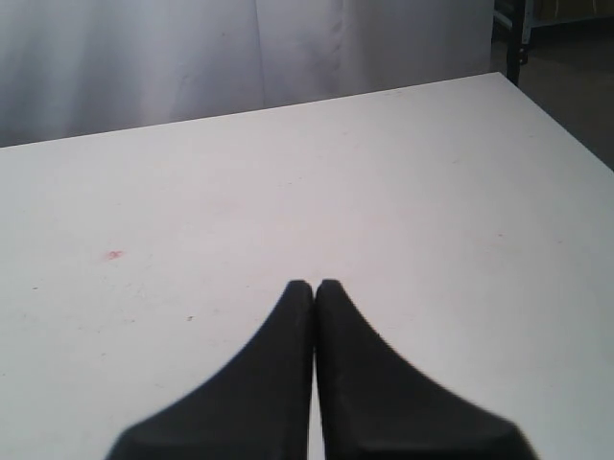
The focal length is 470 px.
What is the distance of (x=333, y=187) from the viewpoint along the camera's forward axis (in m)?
0.496

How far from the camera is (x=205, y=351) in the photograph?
0.342 m

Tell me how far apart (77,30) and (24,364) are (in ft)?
2.010

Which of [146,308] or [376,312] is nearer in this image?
[376,312]

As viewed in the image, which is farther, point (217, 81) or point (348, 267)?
point (217, 81)

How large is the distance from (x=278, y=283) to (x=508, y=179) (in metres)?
0.252

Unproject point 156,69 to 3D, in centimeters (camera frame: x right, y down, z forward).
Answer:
(-25.0, -23.6, 79.8)

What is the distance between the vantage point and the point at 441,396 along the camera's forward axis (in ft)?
0.217

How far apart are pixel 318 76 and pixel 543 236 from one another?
498mm

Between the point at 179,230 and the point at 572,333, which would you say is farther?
the point at 179,230

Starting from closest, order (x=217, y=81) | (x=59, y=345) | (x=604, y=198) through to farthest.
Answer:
(x=59, y=345)
(x=604, y=198)
(x=217, y=81)

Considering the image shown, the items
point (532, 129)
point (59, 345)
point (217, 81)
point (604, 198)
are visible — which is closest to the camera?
point (59, 345)

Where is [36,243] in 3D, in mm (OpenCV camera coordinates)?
(-271, 34, 480)

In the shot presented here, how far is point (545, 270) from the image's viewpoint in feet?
1.192

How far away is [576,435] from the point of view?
0.263 meters

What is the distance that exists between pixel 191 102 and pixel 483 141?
50.2 centimetres

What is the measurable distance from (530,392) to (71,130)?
868 millimetres

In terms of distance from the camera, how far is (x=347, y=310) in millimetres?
100

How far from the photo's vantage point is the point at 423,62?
795 millimetres

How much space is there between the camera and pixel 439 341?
0.323m

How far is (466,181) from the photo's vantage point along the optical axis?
0.475m

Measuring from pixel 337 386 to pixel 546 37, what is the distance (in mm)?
2963

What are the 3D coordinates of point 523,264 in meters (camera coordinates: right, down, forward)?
(0.170, 0.042, 0.372)
